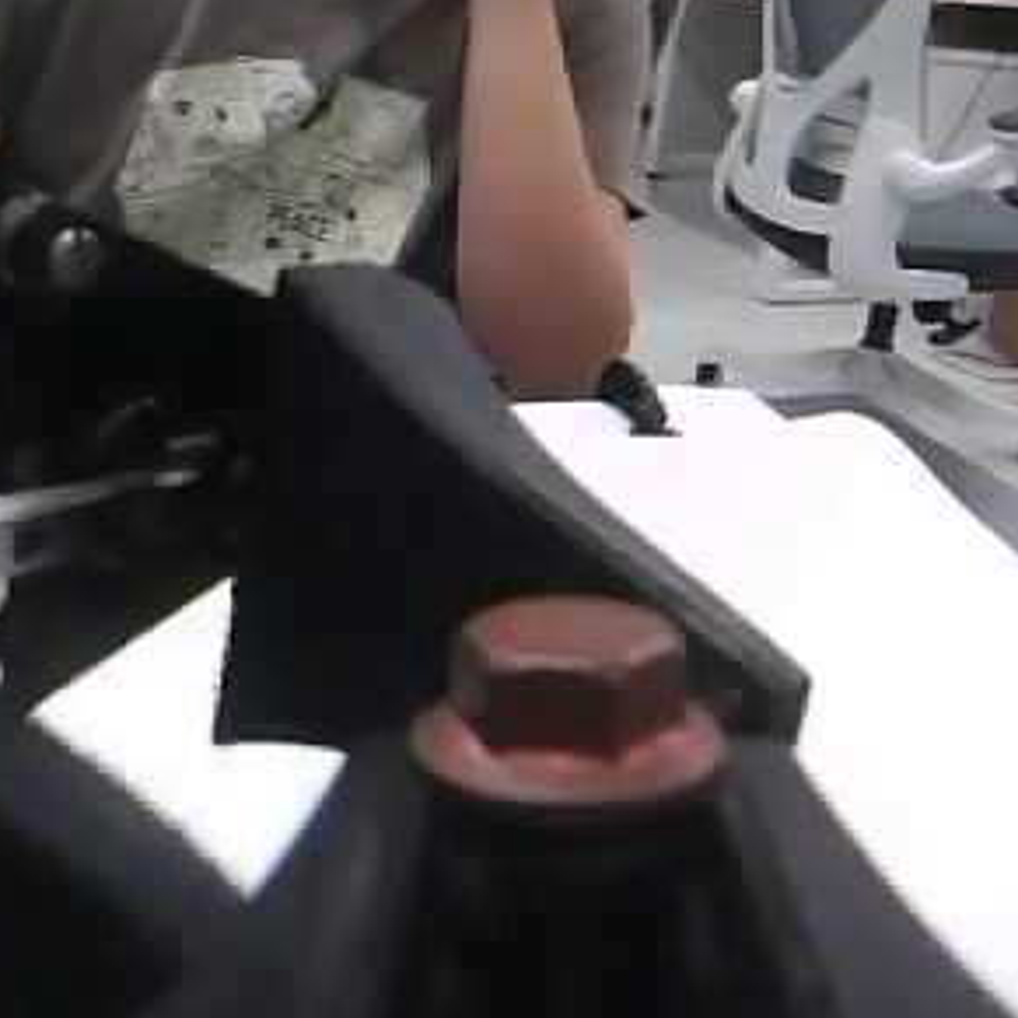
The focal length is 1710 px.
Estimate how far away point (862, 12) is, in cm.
259.9
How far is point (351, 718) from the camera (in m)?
0.184
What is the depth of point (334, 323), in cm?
18.2
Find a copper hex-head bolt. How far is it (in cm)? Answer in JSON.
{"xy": [568, 711], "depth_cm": 10.6}
